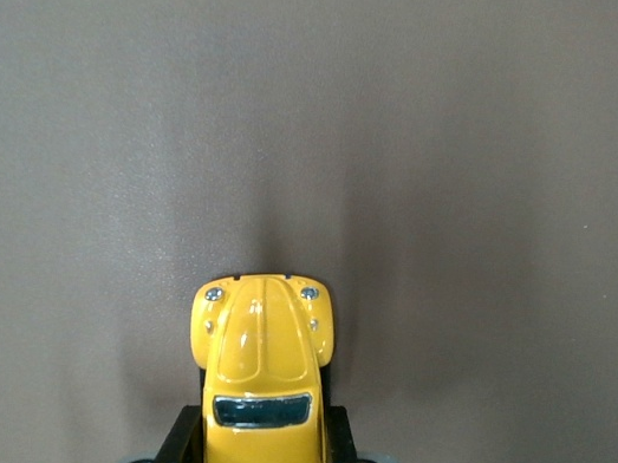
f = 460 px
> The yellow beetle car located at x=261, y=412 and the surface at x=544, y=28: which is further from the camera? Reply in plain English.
In this photo, of the yellow beetle car located at x=261, y=412 and the surface at x=544, y=28, the more distant one is the surface at x=544, y=28.
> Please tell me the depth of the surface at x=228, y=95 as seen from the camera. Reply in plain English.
The range from the camera to the surface at x=228, y=95 is 15.8 cm.
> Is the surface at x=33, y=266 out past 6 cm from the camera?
yes
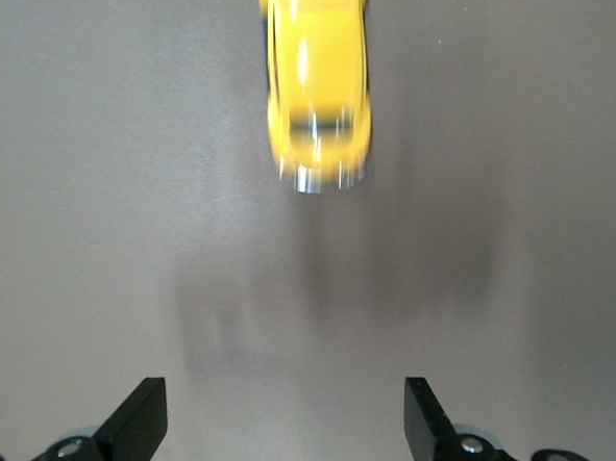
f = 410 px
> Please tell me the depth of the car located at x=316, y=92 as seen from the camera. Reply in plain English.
The range from the camera to the car located at x=316, y=92 is 16.4 cm.
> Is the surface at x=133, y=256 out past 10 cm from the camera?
yes
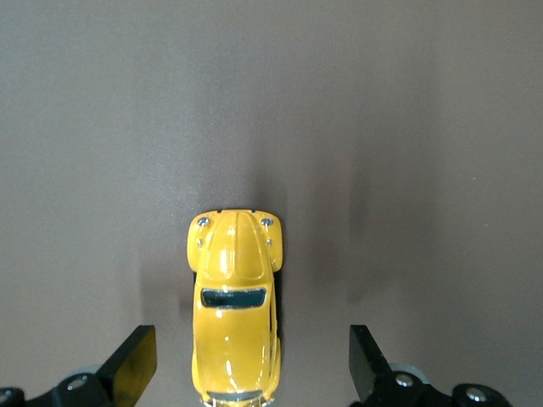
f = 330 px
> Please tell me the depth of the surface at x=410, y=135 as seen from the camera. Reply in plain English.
The range from the camera to the surface at x=410, y=135 is 17.6 cm.
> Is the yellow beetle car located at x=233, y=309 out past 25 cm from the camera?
no
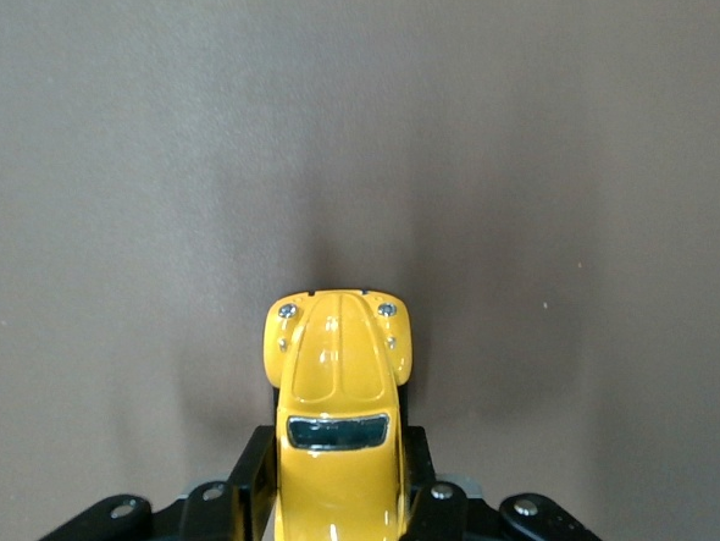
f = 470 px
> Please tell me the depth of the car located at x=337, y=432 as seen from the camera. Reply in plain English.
The range from the camera to the car located at x=337, y=432 is 13.4 cm.
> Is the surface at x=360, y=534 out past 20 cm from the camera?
no
